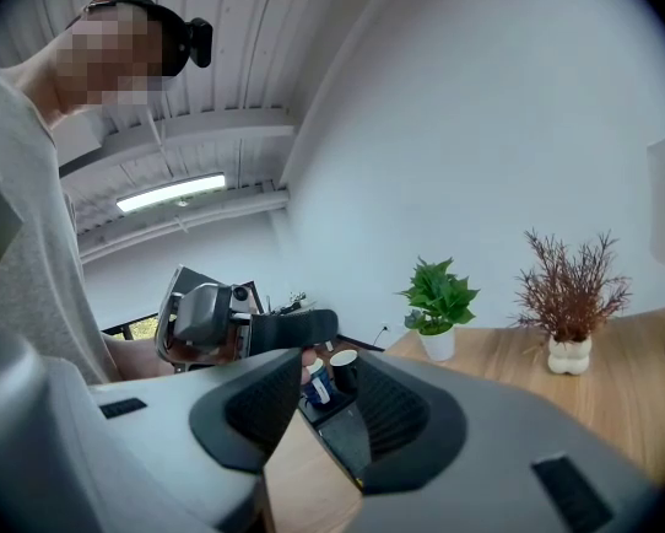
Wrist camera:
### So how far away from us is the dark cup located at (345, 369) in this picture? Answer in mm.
approx. 398 millimeters

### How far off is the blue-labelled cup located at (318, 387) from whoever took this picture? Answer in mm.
approx. 347 millimeters

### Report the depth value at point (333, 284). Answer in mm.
approx. 2473 millimeters

